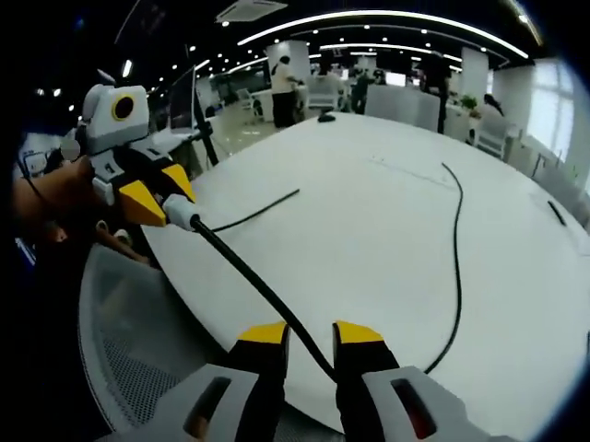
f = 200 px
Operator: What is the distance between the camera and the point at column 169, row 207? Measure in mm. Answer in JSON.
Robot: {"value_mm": 115}
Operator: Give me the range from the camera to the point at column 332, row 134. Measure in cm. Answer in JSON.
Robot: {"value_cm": 74.2}
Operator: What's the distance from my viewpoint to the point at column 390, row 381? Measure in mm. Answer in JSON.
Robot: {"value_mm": 45}
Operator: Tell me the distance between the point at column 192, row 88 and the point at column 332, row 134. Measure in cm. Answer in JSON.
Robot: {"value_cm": 57.2}
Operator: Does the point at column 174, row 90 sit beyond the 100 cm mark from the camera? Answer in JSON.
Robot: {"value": false}
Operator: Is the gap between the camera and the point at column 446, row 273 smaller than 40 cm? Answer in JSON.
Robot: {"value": true}
